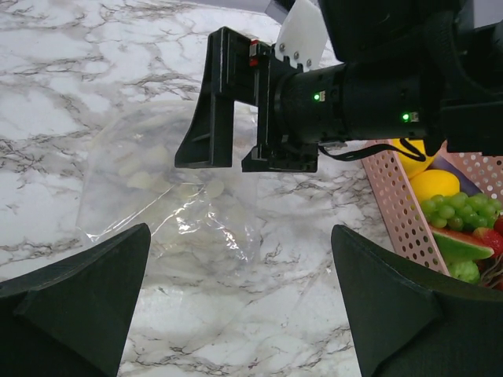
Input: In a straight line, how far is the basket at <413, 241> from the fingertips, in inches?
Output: The basket at <413, 241> is 13.8 in away.
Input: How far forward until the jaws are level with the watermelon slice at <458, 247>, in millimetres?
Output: Close to 100 mm.
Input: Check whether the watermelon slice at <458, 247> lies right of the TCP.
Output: Yes.
